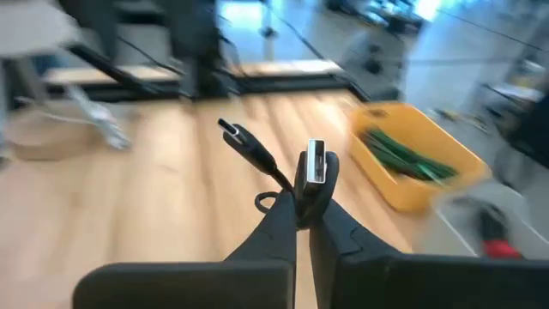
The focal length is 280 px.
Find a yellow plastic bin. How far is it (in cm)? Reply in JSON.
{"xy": [408, 192], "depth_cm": 39.6}
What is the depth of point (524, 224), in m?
0.362
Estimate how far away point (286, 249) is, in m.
0.063
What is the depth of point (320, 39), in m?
3.733
